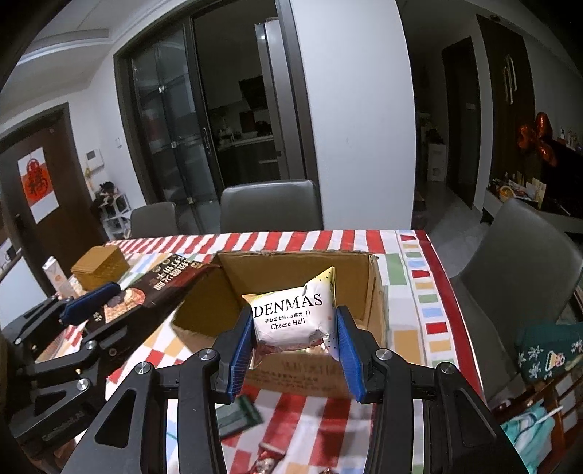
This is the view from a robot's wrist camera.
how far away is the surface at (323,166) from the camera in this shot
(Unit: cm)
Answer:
124.7 centimetres, roughly.
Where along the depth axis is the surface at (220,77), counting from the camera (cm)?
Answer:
About 260.5 centimetres from the camera.
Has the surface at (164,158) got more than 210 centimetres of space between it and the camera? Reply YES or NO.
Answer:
NO
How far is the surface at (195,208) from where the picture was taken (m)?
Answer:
The surface at (195,208) sits about 1.796 metres away.
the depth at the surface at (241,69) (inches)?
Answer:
Close to 98.4 inches.
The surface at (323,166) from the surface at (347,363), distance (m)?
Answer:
Roughly 1.291 metres in a straight line.
